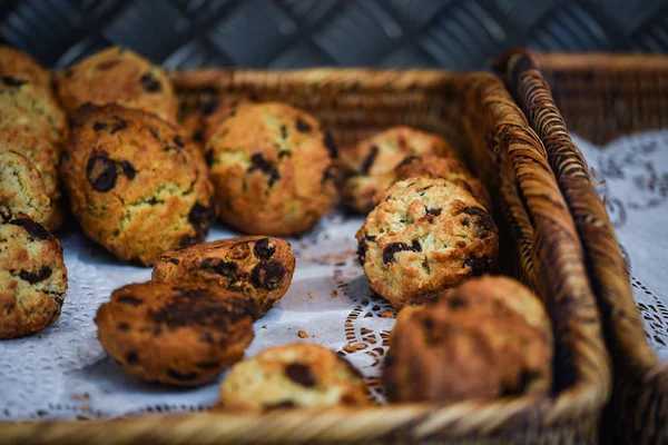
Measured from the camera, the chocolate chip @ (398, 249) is 48.7 centimetres away.
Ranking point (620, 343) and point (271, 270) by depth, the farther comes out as point (271, 270).
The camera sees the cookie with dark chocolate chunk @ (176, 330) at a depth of 40.8 centimetres.
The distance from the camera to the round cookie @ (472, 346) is 36.9 centimetres.
